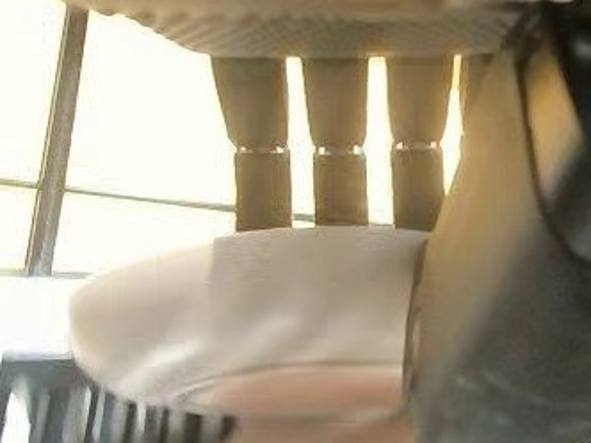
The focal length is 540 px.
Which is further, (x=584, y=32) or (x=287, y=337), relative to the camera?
(x=287, y=337)

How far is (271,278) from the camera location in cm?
10.0

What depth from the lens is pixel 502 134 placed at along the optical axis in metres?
0.058

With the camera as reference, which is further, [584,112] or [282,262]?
[282,262]

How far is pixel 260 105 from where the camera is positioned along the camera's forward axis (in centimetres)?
11.6

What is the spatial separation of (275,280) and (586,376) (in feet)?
0.181

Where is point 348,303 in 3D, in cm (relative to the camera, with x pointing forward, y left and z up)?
(9.5, -0.9, -1.4)

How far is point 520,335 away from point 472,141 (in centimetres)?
2.5

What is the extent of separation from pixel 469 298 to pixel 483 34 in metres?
0.033

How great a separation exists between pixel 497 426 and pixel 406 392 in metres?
0.018

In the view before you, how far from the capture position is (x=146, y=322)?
0.104 metres

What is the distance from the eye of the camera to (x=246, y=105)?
11.6 cm

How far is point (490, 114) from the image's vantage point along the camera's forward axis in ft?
0.200

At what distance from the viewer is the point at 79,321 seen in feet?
0.355

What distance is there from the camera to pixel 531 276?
0.057 metres

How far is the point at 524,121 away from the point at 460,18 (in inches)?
0.61

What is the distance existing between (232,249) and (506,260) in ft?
0.188

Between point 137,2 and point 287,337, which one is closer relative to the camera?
point 137,2

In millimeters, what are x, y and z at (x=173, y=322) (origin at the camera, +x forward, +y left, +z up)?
(103, 21, -18)

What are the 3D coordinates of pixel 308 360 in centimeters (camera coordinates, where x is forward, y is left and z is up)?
(9.6, -0.2, -2.4)

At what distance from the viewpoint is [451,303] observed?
7.1 centimetres
